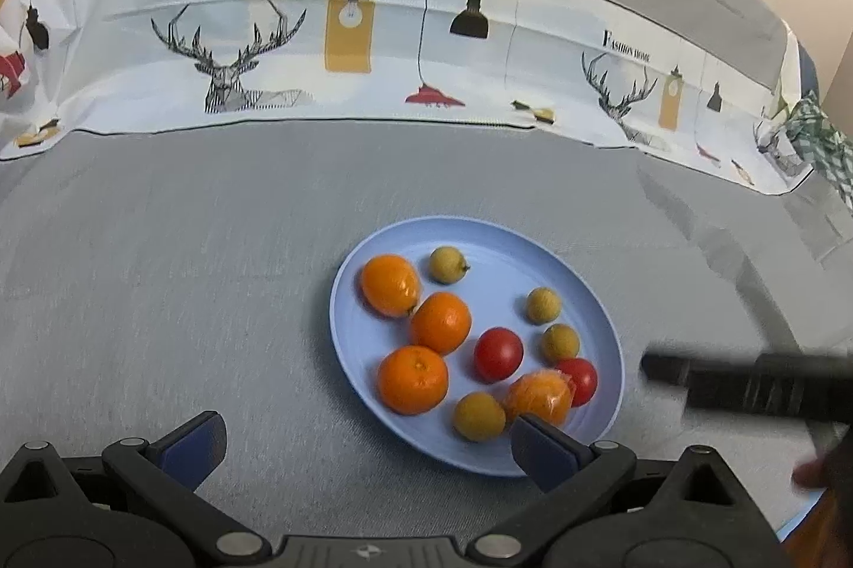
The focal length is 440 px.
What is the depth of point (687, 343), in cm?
32.7
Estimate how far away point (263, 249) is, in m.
0.313
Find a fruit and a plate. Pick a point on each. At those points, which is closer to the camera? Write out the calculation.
Fruit: at (423, 379), depth ≈ 23.3 cm
Plate: at (502, 244), depth ≈ 33.0 cm
Compare the depths: 23.3 < 33.0
Closer to the camera: fruit
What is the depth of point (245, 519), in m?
0.195
